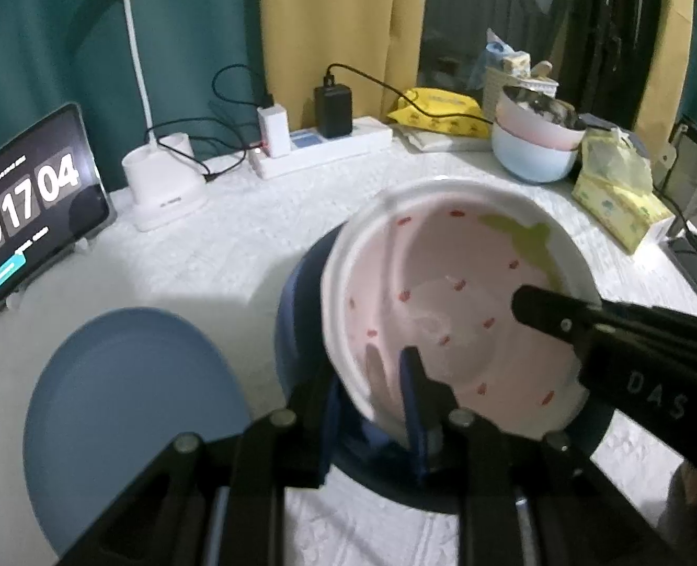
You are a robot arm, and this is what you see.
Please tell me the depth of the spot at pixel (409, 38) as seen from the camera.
From the lens, the spot at pixel (409, 38) is about 347mm away.
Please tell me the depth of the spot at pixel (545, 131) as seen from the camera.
From the lens, the spot at pixel (545, 131) is about 272mm away.
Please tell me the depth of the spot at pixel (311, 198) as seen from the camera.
From the lens, the spot at pixel (311, 198) is about 338mm away.
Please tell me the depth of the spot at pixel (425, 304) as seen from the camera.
From the lens, the spot at pixel (425, 304) is about 169mm away.
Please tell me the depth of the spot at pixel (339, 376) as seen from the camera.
From the lens, the spot at pixel (339, 376) is about 102mm away.
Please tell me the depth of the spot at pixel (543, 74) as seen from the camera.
From the lens, the spot at pixel (543, 74) is about 377mm away.
